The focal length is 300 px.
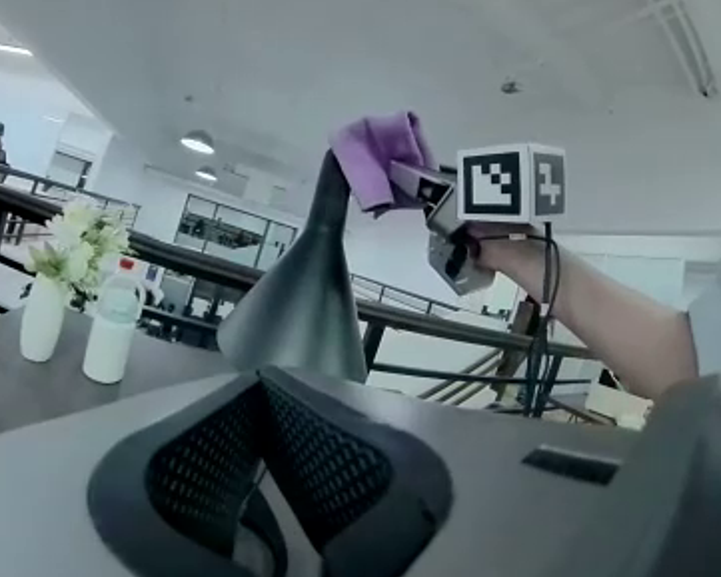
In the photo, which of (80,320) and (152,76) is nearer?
(80,320)

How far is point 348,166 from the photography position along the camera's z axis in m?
0.357

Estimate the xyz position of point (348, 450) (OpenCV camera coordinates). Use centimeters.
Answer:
(-0.1, 4.4, 8.2)

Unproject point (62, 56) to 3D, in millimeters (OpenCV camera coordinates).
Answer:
(-2739, -2165, 1375)

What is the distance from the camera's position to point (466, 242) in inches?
12.37

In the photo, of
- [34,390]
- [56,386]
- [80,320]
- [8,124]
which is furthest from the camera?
[8,124]

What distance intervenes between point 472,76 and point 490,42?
0.506 m

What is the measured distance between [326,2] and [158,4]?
5.755 ft

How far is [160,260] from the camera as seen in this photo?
2.488 ft

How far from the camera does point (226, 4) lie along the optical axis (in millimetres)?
1866

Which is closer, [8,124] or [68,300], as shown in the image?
[68,300]

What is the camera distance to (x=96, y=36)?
1512mm

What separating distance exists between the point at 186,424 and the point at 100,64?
406.7 centimetres

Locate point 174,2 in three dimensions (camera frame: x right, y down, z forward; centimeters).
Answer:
(-162.5, -276.8, 170.0)

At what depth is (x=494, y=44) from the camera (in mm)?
2340

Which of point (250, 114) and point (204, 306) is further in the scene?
point (204, 306)

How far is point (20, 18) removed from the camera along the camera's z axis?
2.315 ft

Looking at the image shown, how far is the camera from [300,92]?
130.60 inches

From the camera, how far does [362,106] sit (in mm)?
3577

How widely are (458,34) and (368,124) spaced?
3.026 meters

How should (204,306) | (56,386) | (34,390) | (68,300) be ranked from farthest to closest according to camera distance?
(204,306) → (68,300) → (56,386) → (34,390)

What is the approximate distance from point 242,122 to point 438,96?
300.1 cm

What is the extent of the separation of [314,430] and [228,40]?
376.6cm
